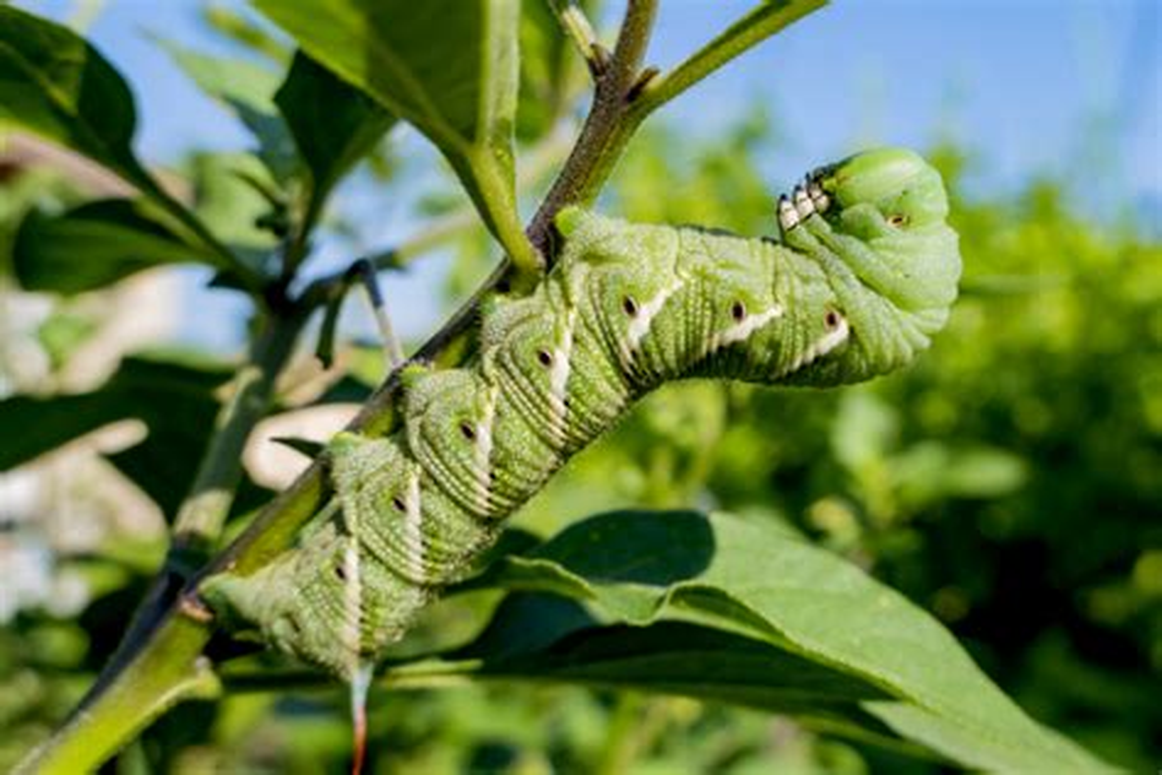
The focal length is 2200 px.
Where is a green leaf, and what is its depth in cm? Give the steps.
Position in the image: (96, 246)
Edge pixels: (13, 256), (214, 256)
Size in pixels = 214 − 13 = 201 px
Real size ≈ 2.3 cm
Depth = focal length × real size ÷ size in pixels = 2200 × 2.3 ÷ 201 = 25.2 cm
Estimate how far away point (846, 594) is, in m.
0.22
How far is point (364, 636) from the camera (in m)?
0.22
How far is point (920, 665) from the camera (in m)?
0.21
